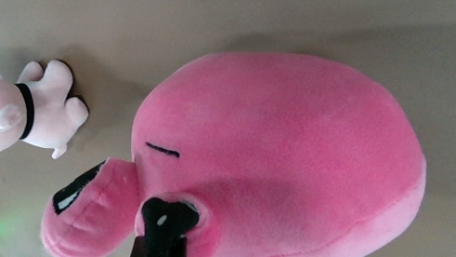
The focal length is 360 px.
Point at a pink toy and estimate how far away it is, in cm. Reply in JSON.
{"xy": [296, 160], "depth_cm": 18.6}
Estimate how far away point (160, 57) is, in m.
0.414
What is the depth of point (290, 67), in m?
0.226
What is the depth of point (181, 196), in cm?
16.3
